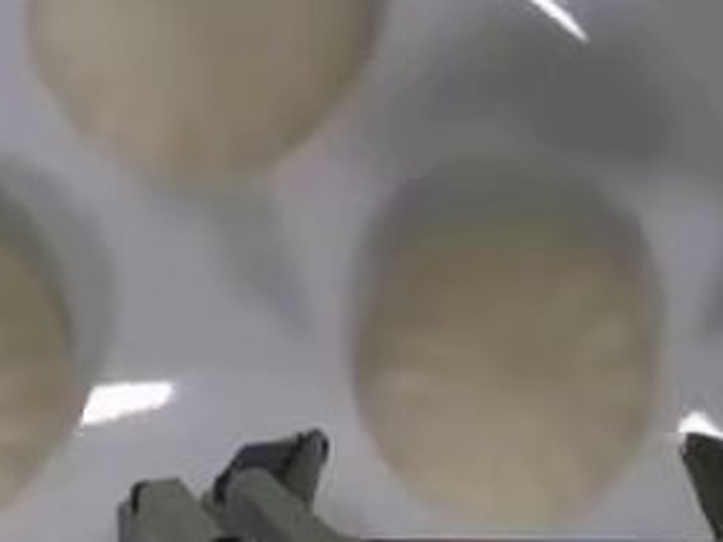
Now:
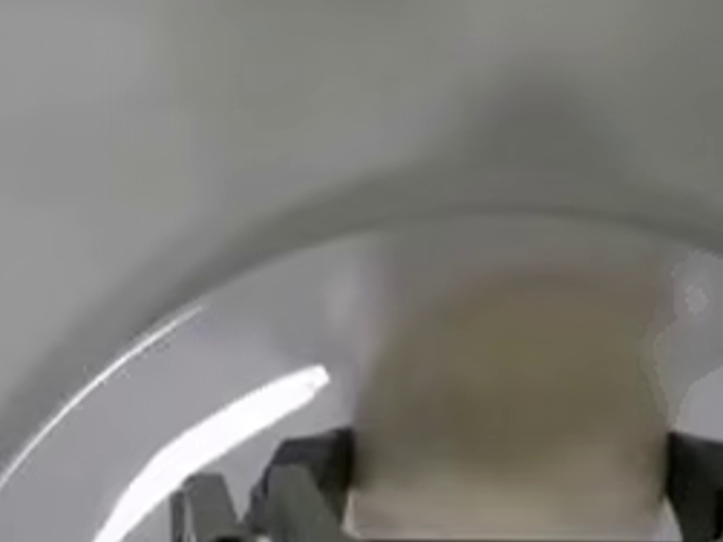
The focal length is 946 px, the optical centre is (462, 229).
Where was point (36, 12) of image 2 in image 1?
out of view
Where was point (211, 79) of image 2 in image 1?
out of view
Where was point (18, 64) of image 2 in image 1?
out of view
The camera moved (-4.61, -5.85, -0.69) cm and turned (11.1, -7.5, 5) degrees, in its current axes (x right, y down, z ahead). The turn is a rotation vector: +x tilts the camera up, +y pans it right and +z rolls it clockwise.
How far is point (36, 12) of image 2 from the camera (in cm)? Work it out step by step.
In image 1: out of view, so can't triangulate
Estimated depth ≈ 29.9 cm
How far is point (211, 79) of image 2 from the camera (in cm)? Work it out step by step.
In image 1: out of view, so can't triangulate
Estimated depth ≈ 29.6 cm
